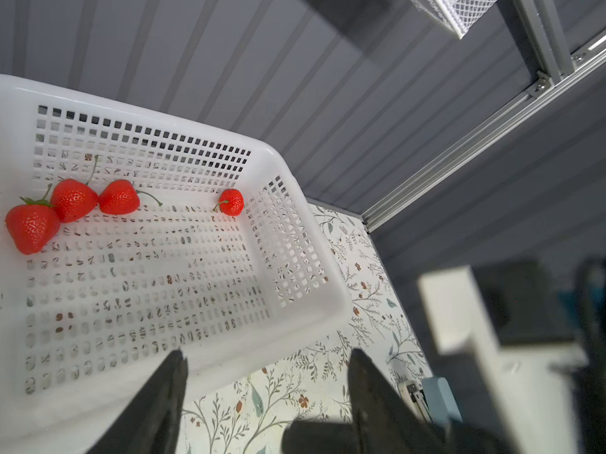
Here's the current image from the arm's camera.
Q1. The gripper should point straight at the floral table cover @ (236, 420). How far must it move in each in-plane direction? Answer in metres. A rough figure will do.
A1. 0.03 m to the left and 0.23 m down

Q2. Determine the left-right offset of the strawberry @ (30, 219) from the fingertips. Answer in metres. A rough figure will do.
A2. 0.20 m to the left

Q3. Are my fingertips within 0.1 m of the white basket @ (28, 342)?
A3. nope

Q4. By how much should the gripper move forward to bring its tips level with the floral table cover? Answer in metres. A rough figure will do.
A4. 0.10 m

Q5. Distance the end effector must still advance to draw level with the strawberry @ (30, 219)? Answer in metres. A rough figure will do.
A5. 0.15 m

